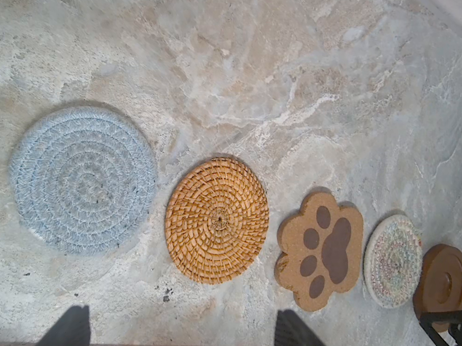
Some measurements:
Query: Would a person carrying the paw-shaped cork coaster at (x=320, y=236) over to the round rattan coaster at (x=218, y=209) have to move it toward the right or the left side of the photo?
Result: left
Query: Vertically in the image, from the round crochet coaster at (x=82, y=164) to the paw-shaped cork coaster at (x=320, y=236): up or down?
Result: down
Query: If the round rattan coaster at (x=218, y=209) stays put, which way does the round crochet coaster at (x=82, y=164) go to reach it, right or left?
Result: right
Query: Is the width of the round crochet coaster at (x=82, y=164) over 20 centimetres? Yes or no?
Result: no
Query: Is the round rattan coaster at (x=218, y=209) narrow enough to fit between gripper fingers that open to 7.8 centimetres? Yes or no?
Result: no
